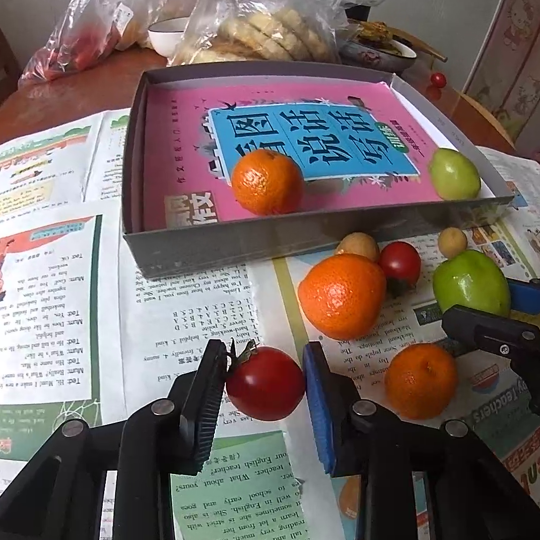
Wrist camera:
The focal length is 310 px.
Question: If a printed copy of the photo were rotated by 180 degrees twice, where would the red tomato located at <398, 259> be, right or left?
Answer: Right

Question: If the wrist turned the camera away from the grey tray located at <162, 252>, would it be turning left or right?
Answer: Right

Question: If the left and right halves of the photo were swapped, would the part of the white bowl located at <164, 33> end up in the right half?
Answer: Yes

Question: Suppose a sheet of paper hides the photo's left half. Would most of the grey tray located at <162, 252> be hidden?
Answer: Yes

